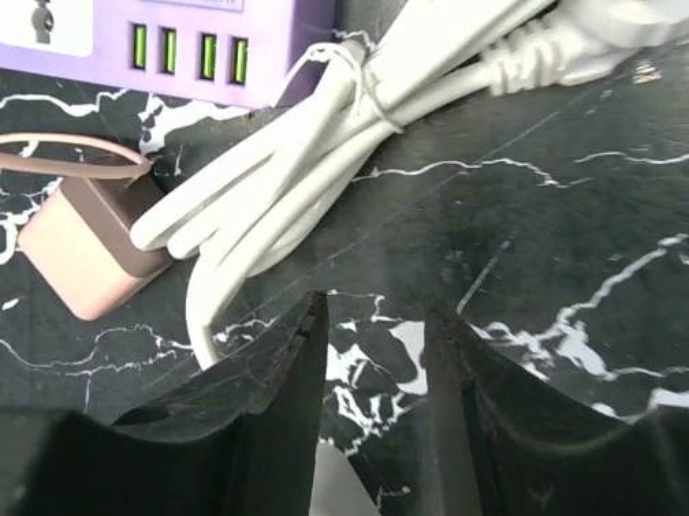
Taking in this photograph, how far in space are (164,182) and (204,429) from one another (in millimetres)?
162

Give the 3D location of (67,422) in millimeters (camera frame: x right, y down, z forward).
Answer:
(-16, 10, 36)

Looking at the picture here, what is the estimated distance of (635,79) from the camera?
0.16 metres

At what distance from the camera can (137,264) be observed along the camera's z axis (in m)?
0.20

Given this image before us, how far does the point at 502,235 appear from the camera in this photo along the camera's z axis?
0.599ft

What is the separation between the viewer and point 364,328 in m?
0.21

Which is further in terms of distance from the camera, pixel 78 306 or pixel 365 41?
pixel 78 306

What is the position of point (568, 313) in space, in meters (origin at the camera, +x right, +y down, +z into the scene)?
(0.071, 0.017, 0.183)

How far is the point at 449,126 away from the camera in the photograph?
0.18 m

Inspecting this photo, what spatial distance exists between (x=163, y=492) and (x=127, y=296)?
175 millimetres

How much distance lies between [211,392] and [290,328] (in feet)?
0.11

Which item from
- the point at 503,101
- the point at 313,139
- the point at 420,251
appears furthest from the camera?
the point at 420,251

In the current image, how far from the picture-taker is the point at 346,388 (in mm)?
216

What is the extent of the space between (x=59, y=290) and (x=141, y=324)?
0.04 m

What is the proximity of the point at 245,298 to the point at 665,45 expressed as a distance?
0.16 meters

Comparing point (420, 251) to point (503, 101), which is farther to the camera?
point (420, 251)

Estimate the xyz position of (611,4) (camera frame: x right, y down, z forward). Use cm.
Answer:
(6.3, -5.9, 13.2)

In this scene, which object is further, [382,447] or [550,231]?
[382,447]

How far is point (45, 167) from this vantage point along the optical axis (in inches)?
7.67

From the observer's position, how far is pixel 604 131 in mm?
165

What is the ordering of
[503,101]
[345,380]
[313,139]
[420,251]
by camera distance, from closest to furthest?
[313,139] < [503,101] < [420,251] < [345,380]

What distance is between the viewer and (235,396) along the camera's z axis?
85 millimetres

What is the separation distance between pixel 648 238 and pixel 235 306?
141 mm
